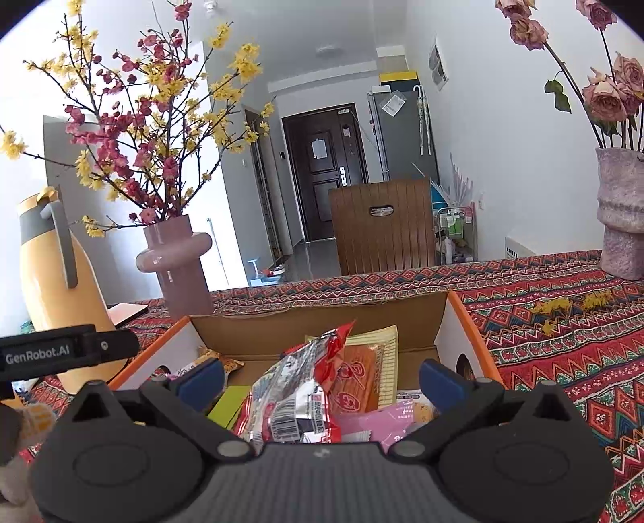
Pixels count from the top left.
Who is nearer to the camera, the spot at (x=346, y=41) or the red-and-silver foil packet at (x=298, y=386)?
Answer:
red-and-silver foil packet at (x=298, y=386)
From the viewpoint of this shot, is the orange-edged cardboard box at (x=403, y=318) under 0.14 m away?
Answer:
no
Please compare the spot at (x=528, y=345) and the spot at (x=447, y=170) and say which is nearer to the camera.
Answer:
spot at (x=528, y=345)
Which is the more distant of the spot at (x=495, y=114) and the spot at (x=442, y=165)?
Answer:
spot at (x=442, y=165)
